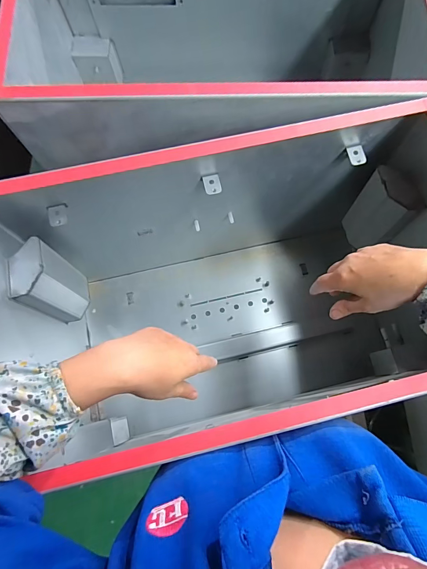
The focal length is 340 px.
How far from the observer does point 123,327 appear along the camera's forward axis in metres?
0.631

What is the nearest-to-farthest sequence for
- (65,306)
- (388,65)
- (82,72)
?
(65,306) < (388,65) < (82,72)

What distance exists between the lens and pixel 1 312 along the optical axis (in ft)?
1.279

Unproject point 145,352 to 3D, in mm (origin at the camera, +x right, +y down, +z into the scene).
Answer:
(-61, 63, 303)

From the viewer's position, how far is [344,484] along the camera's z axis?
20.1cm

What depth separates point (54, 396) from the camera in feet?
0.850

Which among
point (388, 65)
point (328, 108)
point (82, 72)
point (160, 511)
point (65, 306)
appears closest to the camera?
point (160, 511)

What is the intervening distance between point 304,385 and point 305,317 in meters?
0.125

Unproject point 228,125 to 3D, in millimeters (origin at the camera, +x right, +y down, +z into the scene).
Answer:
(21, -191, 423)

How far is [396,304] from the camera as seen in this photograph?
312 mm

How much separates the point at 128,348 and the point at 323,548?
0.676 ft

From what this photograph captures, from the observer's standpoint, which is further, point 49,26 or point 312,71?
point 312,71

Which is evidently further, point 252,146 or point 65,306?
point 65,306

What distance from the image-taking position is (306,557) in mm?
183

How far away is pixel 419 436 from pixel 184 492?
0.535 m

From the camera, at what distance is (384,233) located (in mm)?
481

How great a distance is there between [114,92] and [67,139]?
10.2cm

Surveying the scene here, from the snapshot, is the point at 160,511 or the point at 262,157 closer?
the point at 160,511

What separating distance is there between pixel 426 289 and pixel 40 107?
44.8cm

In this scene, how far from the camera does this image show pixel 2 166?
4.081ft

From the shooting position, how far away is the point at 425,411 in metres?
0.559

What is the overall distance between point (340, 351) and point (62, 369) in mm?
491

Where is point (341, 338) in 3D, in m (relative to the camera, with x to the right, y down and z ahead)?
(0.240, 0.104, 0.605)
